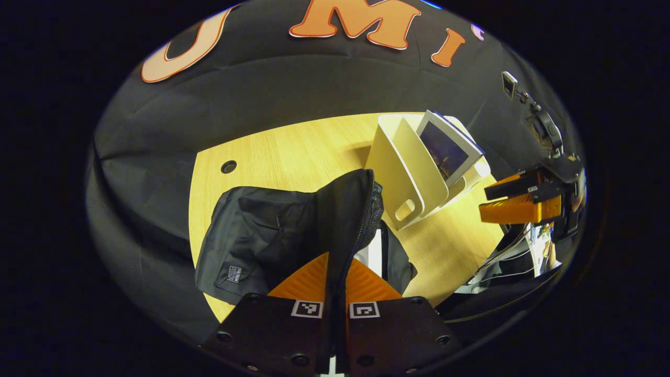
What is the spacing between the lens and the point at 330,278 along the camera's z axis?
0.322 feet

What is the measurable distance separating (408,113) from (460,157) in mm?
529

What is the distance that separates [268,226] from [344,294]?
11.13 inches

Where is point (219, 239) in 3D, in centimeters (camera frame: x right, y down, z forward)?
(-22.7, 10.7, 26.3)

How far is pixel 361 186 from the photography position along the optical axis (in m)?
0.134

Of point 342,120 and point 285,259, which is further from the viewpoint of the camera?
point 342,120

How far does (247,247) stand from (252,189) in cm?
14.9

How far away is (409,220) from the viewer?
329 mm

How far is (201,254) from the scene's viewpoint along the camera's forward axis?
0.226 m

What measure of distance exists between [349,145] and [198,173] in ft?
1.755

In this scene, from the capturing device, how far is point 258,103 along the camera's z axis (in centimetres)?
39.8

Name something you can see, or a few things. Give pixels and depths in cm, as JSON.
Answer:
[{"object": "shelf", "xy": [405, 173], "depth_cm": 29.1}, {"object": "standing book", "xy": [447, 148], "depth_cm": 29.8}, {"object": "black schoolbag", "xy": [251, 235], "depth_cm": 30.2}, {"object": "table", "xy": [287, 152], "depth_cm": 50.1}]

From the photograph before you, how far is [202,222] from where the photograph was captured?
1.157ft

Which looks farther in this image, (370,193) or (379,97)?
(379,97)

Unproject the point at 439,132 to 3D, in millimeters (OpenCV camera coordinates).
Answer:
(238, -152, 301)

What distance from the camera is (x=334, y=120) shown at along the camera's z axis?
599mm

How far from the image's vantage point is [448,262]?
1.131 feet
